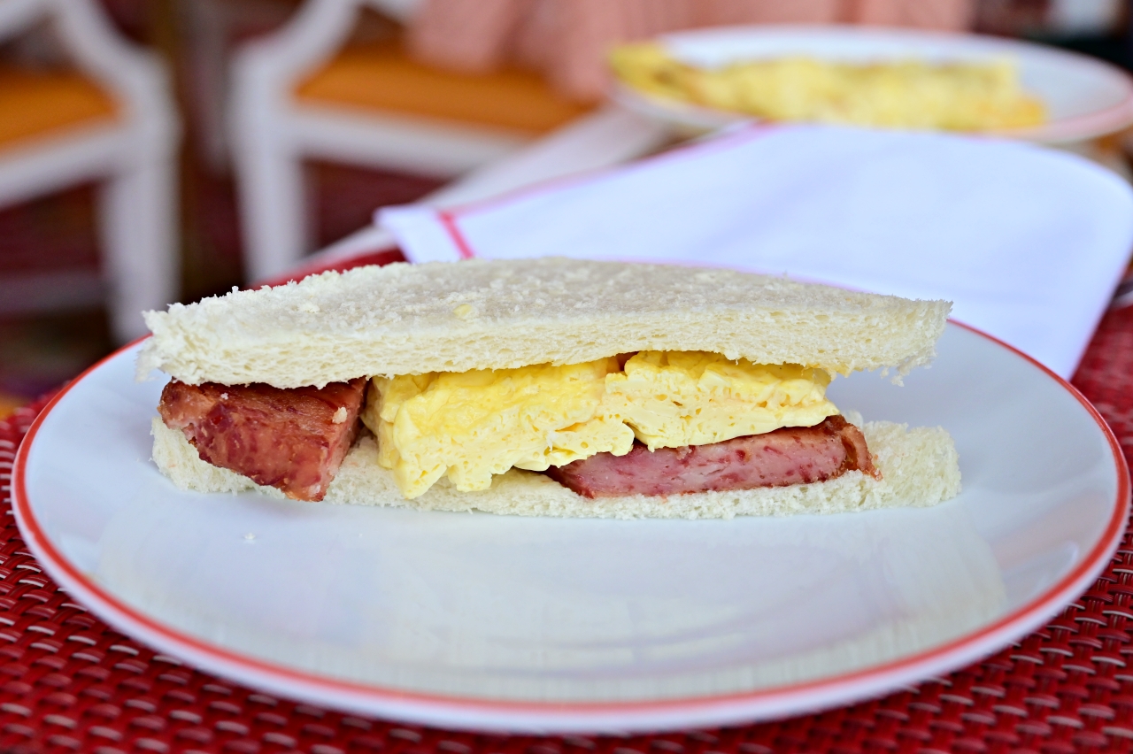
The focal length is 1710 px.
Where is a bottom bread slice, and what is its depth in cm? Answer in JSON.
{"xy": [543, 497], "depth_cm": 32.4}
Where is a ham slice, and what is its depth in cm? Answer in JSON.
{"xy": [724, 463], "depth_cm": 33.4}
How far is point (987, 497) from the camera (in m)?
0.311
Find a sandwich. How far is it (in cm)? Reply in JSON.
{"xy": [546, 394], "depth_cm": 33.2}
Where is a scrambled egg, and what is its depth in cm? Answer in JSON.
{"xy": [577, 412], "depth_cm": 33.2}
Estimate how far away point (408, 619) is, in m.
0.277
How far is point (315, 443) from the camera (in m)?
0.317
